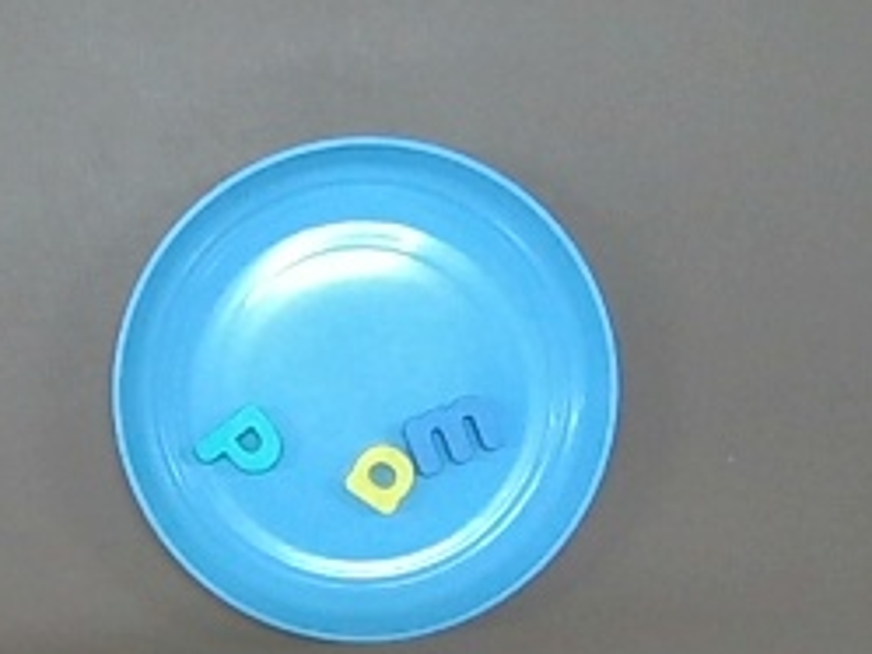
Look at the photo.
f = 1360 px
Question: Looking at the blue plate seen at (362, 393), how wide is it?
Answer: Around 19.5 centimetres

